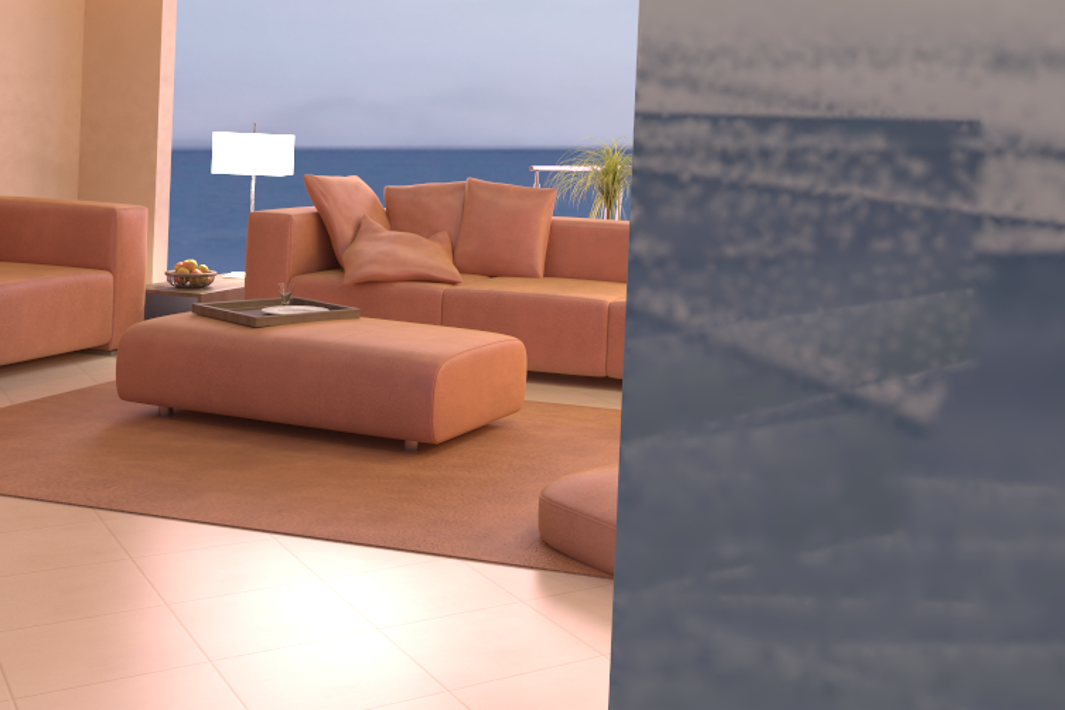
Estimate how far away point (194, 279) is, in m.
5.963
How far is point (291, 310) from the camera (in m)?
4.605
